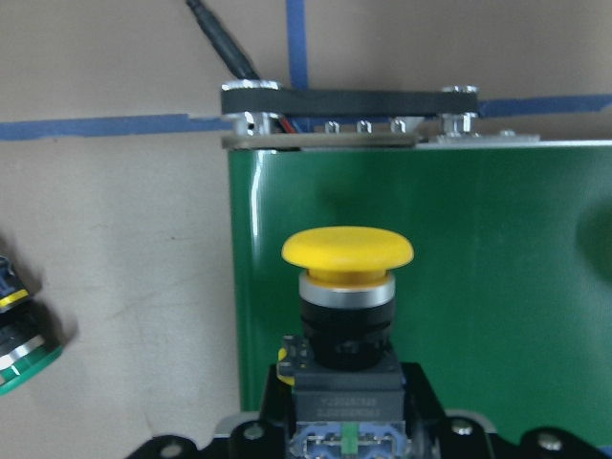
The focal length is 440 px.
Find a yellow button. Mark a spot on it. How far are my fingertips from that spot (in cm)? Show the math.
Where the fingertips would meet: pixel (343, 390), depth ≈ 16.0 cm
Yellow button: pixel (354, 255), depth ≈ 13.3 cm
Forward = object depth - fingertip depth = 13.3 - 16.0 = -2.7 cm
Right of the fingertips ≈ 0.1 cm
Down from the fingertips ≈ -5.0 cm
Total distance = √(forward² + right² + down²) = √((-2.7)² + 0.1² + (-5.0)²) = 5.7 cm
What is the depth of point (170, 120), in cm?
24.5
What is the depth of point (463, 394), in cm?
20.8
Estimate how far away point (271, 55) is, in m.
0.242
